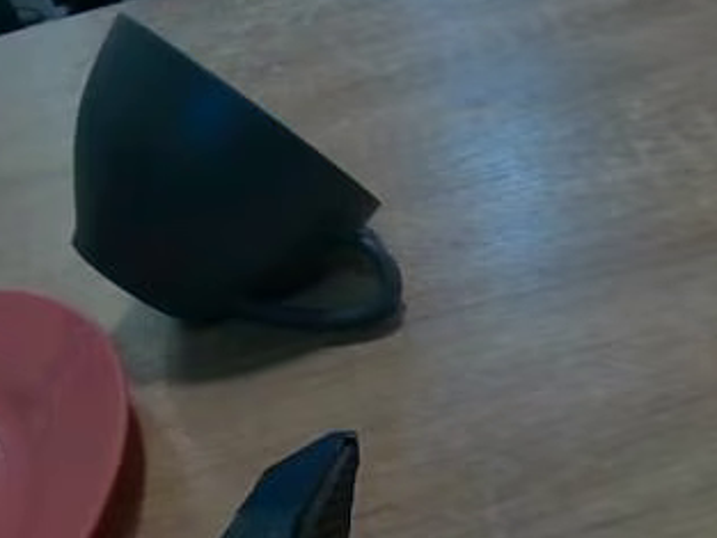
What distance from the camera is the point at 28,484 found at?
24.6cm

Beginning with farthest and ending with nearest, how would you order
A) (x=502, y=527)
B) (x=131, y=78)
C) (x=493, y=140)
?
1. (x=493, y=140)
2. (x=131, y=78)
3. (x=502, y=527)

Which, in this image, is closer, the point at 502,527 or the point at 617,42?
the point at 502,527

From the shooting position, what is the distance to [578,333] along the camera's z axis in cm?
24.1

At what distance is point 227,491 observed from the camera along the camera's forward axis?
0.757 feet

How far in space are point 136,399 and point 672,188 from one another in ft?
0.56

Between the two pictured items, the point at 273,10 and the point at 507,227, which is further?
the point at 273,10

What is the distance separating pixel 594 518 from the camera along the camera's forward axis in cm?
19.1

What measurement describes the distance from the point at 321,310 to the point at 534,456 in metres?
0.09

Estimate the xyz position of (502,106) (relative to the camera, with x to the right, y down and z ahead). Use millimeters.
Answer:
(56, -62, 359)

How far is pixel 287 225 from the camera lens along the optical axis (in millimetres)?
259

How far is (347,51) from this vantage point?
1.463ft

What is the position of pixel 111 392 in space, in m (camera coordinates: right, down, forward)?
(-0.064, 0.033, 0.251)

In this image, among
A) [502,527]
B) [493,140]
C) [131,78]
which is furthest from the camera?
[493,140]

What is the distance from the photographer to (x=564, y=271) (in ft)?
0.87

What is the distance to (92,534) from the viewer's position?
0.693 ft

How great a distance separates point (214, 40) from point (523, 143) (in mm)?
229

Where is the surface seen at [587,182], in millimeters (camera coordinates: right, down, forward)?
(74, -28, 299)

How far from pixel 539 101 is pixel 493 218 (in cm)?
7.8

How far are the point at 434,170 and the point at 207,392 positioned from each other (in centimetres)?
11.8

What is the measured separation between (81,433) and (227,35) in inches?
12.09

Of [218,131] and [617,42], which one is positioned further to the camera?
[617,42]

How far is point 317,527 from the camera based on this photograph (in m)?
0.09
